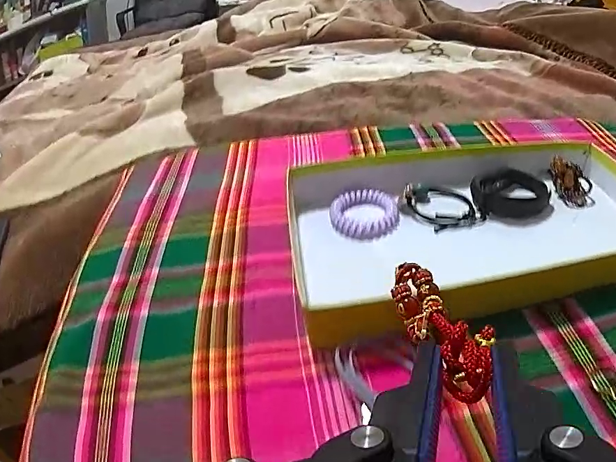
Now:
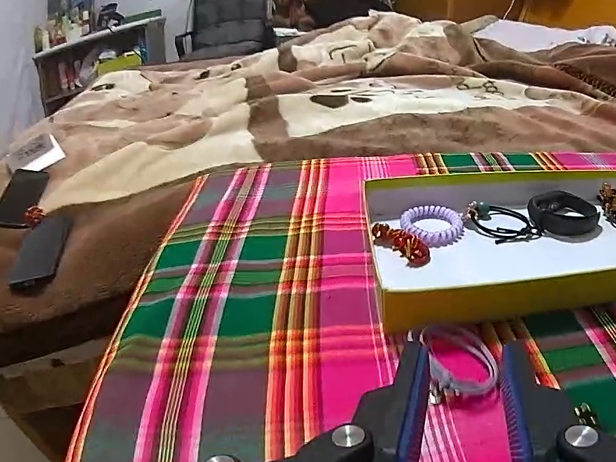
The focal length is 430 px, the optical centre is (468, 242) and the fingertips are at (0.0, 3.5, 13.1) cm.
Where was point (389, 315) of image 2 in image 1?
[314, 329]
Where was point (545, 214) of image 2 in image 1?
[490, 196]
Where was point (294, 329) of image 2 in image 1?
[217, 348]
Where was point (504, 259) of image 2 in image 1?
[446, 254]
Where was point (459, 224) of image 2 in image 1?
[394, 211]
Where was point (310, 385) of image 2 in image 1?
[235, 416]
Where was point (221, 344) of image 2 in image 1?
[144, 371]
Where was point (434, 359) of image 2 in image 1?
[366, 378]
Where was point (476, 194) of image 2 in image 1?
[414, 174]
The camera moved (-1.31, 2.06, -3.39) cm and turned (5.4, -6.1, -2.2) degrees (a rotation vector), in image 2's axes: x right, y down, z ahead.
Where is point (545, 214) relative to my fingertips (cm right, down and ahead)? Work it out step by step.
Same point in image 1: (490, 196)
Lens distortion: small
Without the rotation = (490, 196) rotated by (-5.4, 6.1, 2.2) degrees = (537, 238)
Parallax in y = 238 - 214 = 24 px
Pixels from centre = 238 - 242 = -4 px
Depth = (focal length × move down - pixels from centre × move ahead) / parallax = (430 × 2.06 - (-4) × (-3.39)) / 24 = (885.8 - 13.56) / 24 = 872.24 / 24 = 36.3 cm
Right of the camera = (x - centre x) × depth / focal length = (545 - 468) × 36.3 / 430 = 6.5 cm
Down from the camera = (y - centre y) × depth / focal length = (214 - 242) × 36.3 / 430 = -2.4 cm
From the fingertips = (right, down, depth) - fingertips = (6.5, -2.4, 36.3) - (0.0, 3.5, 13.1) = (6.5, -5.9, 23.2) cm
Is that point where the fingertips would close? no
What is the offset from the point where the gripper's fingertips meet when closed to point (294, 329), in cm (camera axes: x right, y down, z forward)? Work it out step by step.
Same point in image 1: (217, 348)
Lens distortion: too large to triangulate
Depth ≈ 24.6 cm
Right of the camera ≈ -10.7 cm
Down from the camera ≈ 5.3 cm
From the fingertips = (right, down, depth) - fingertips = (-10.7, 5.3, 24.6) - (0.0, 3.5, 13.1) = (-10.7, 1.8, 11.5) cm
Is that point where the fingertips would close? no
